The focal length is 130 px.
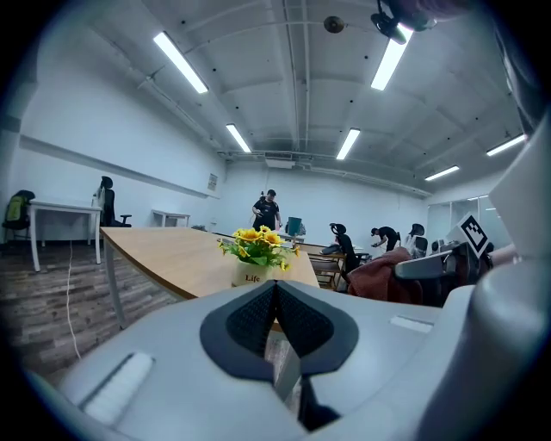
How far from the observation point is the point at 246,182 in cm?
482.8

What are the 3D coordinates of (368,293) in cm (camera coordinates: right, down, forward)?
(14.8, 11.9, 16.2)

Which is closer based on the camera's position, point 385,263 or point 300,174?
point 385,263

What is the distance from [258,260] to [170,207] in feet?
12.49

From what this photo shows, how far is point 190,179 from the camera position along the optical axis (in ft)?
11.04

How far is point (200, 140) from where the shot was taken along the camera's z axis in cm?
328.0

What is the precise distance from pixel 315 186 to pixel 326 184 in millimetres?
407

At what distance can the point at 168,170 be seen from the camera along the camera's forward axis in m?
2.58

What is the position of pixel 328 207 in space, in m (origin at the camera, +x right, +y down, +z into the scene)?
(1.833, -0.375, 4.271)

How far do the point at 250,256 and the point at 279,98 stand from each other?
3278mm

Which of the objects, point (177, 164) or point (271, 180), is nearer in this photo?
point (177, 164)

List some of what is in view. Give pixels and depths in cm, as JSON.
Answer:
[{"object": "potted plant", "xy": [256, 256], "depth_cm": 32.3}]

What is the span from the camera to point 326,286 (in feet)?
5.87

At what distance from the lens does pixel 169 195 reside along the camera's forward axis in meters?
2.83

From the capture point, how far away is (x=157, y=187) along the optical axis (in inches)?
95.74

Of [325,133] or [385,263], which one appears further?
[325,133]

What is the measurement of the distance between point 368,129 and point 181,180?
5.29 metres

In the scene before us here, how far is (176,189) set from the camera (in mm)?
2998
